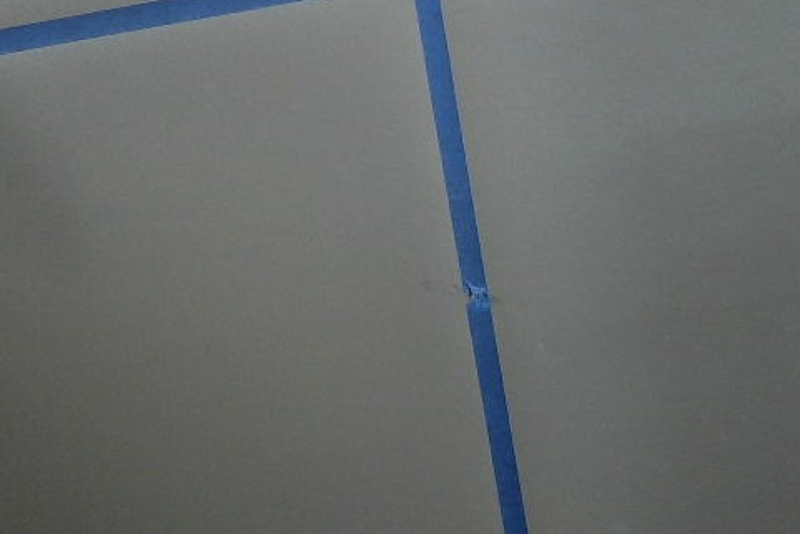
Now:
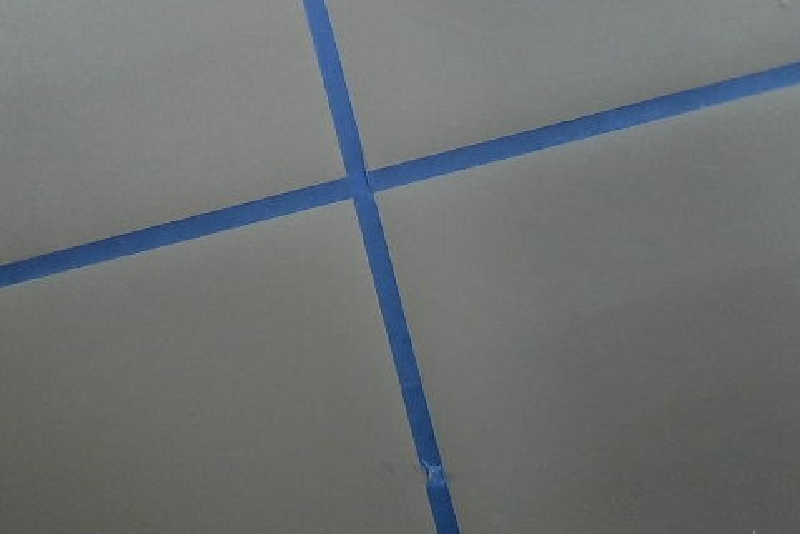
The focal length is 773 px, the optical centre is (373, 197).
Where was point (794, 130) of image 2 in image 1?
out of view
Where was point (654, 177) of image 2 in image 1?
out of view
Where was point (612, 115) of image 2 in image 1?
out of view
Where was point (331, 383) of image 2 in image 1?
[372, 189]
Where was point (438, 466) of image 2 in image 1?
[482, 288]
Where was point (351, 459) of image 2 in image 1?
[388, 274]
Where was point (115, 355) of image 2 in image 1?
[131, 140]
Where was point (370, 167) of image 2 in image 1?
out of view
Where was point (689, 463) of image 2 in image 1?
[754, 303]
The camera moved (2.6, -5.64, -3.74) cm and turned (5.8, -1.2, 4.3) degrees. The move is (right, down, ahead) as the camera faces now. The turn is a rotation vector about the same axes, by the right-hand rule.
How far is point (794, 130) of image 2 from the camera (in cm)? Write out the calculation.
Match in image 1: out of view, so can't triangulate
Depth by eye ≈ 35.3 cm
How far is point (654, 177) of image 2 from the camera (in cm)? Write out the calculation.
Match in image 1: out of view, so can't triangulate
Depth by eye ≈ 35.3 cm
